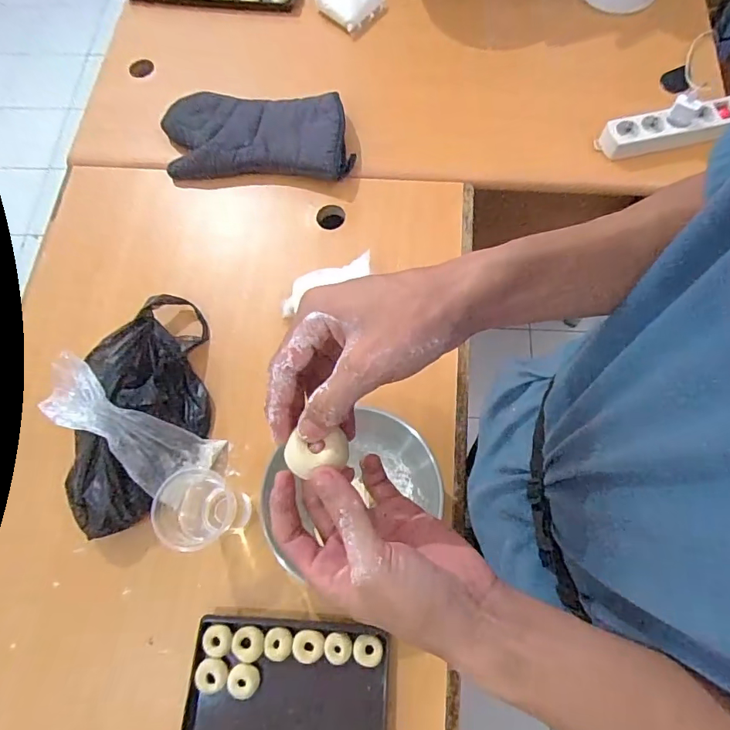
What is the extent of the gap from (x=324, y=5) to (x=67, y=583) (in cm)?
113.1

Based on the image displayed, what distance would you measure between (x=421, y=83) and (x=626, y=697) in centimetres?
96.4

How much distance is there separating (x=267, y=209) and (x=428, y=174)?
29.1cm

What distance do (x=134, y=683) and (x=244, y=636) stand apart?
0.504ft

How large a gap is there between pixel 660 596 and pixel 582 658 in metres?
0.055

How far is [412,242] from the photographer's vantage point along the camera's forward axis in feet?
2.654

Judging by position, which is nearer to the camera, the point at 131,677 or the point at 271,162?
the point at 131,677

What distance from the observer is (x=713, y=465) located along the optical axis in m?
0.209

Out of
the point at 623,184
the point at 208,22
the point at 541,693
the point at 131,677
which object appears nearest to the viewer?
the point at 541,693

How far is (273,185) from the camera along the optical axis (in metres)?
0.815

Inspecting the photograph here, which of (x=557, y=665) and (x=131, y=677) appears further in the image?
(x=131, y=677)

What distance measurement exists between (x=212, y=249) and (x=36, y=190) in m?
1.373

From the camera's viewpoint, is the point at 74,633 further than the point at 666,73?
No

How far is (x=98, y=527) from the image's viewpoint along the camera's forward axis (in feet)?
2.040

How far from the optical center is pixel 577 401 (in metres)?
0.329

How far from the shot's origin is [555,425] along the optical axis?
362mm

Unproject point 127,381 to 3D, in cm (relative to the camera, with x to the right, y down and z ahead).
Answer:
(-30.7, 2.2, 60.7)

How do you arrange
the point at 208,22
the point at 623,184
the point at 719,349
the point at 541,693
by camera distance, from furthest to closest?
the point at 208,22
the point at 623,184
the point at 541,693
the point at 719,349

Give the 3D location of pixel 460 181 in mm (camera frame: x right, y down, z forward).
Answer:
(170, -325, 810)

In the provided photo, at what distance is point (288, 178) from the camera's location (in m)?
0.810

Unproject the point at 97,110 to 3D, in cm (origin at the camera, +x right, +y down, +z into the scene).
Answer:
(-50.5, -48.2, 88.9)

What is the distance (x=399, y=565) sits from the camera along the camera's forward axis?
0.247m

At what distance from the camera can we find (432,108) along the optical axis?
86.6 centimetres
